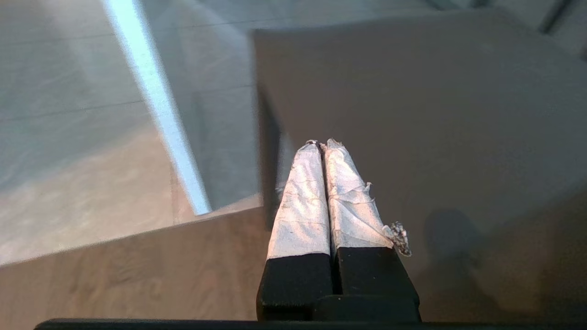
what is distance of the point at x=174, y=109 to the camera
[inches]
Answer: 23.1 inches, roughly.
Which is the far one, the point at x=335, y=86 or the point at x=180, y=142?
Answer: The point at x=180, y=142 is farther.
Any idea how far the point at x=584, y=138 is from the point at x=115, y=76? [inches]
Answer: Looks like 61.1 inches.
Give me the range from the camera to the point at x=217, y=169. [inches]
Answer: It's roughly 39.6 inches from the lens.
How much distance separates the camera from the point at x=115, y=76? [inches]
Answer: Around 52.4 inches.
